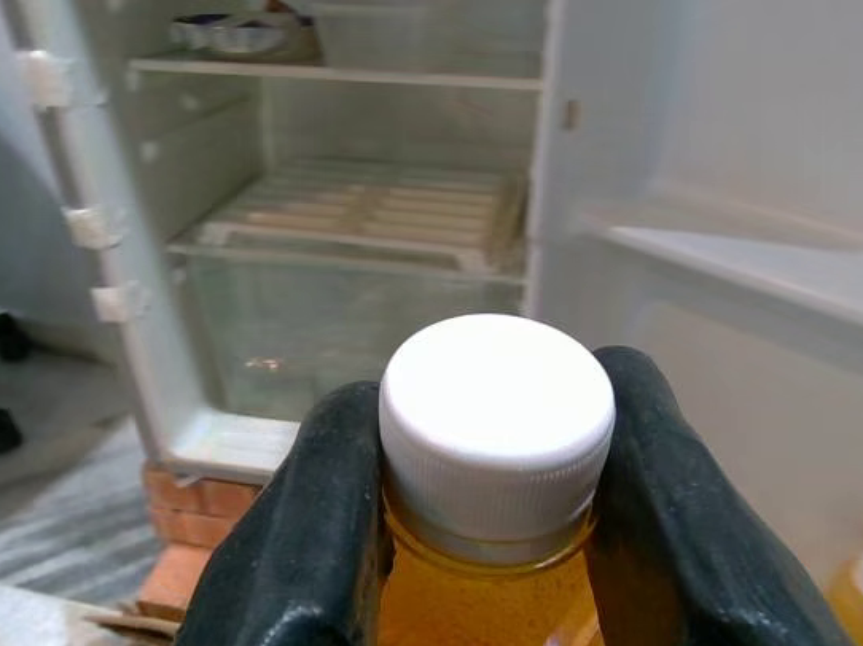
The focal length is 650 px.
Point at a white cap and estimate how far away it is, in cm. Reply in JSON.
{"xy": [495, 404], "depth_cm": 7.3}
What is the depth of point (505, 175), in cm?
82.0
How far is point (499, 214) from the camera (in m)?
0.713
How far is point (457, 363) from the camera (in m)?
0.079
